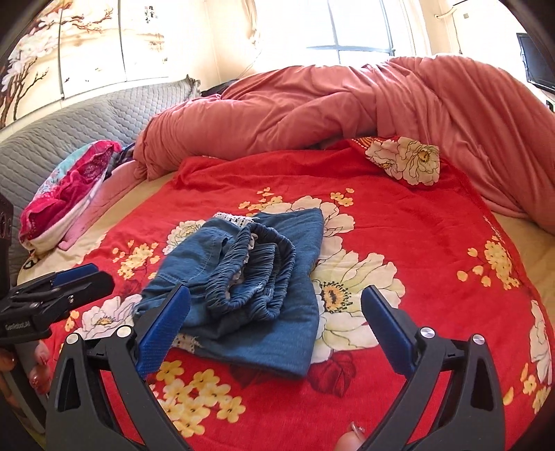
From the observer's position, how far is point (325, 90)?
0.475m

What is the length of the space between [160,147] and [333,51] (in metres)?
3.118

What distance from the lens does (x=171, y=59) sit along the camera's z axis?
142.1 cm

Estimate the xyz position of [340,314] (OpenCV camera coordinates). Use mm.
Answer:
(62, 82, 187)

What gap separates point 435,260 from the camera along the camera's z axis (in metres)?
0.209

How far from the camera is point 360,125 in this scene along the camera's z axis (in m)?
0.427

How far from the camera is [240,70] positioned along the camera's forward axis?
2.194 metres

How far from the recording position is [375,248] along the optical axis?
0.253 m

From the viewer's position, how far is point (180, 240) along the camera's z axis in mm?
355

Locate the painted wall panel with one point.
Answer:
[149,13]

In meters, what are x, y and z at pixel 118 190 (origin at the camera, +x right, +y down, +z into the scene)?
(-0.680, -0.165, 0.728)

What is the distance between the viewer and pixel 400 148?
330mm

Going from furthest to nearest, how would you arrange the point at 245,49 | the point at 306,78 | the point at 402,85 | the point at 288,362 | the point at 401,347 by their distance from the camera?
the point at 245,49 → the point at 306,78 → the point at 402,85 → the point at 288,362 → the point at 401,347

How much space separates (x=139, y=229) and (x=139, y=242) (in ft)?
0.170

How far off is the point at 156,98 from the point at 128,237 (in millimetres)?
1461

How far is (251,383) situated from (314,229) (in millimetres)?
188

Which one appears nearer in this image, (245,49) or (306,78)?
(306,78)

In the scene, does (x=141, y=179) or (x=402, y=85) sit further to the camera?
(x=141, y=179)
